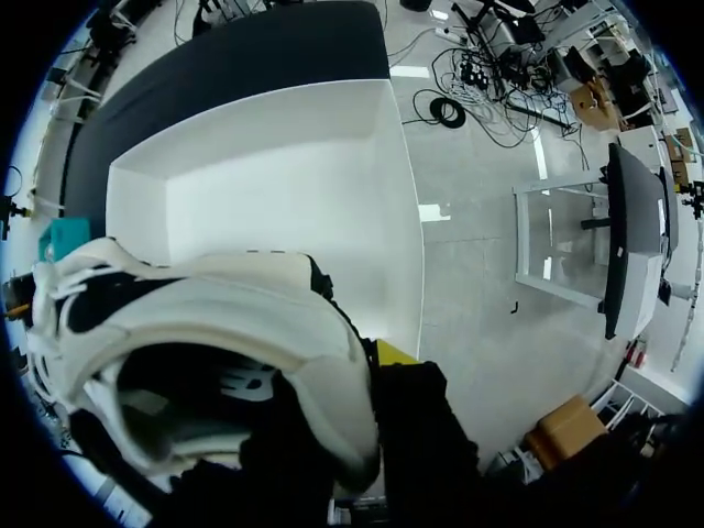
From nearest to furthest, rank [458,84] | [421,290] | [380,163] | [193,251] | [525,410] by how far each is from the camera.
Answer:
[421,290] → [380,163] → [193,251] → [458,84] → [525,410]

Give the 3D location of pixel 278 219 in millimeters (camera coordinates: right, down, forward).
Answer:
(-111, -55, 311)

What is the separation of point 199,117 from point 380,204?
0.249 meters

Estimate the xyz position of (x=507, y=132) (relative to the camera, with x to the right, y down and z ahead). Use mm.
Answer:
(913, -765, 1033)

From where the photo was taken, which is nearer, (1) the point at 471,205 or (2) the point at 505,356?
(1) the point at 471,205

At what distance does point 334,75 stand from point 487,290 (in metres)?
1.259

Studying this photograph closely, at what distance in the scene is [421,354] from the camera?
1191 millimetres

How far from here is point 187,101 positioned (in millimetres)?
276

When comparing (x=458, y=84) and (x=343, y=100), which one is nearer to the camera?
(x=343, y=100)

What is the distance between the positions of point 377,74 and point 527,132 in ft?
4.604

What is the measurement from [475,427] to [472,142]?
2.049 metres

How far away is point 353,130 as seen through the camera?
275 millimetres

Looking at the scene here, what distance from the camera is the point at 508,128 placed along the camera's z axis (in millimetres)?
1029

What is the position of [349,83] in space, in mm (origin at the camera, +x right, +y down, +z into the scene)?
(-7, -154, 161)

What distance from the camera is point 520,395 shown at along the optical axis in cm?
129.9

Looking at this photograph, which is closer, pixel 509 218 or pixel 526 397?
pixel 509 218

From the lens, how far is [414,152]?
1049 millimetres

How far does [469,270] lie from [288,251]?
3.524 feet

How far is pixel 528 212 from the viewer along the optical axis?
42.26 inches

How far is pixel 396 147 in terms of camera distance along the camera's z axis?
0.578 feet

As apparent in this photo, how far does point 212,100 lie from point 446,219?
1.081 meters

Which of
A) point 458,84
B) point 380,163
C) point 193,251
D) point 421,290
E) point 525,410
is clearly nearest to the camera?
point 421,290

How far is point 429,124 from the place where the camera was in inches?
40.49
